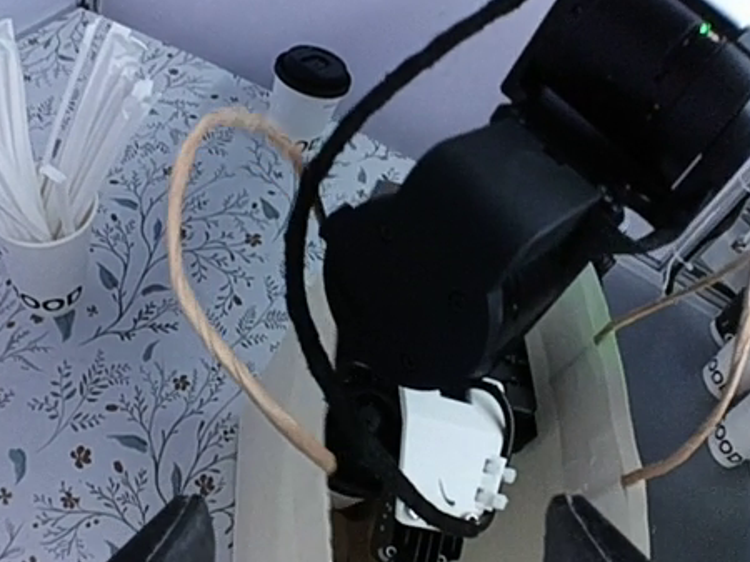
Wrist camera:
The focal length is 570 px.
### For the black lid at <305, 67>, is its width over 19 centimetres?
No

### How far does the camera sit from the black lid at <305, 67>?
60.3 centimetres.

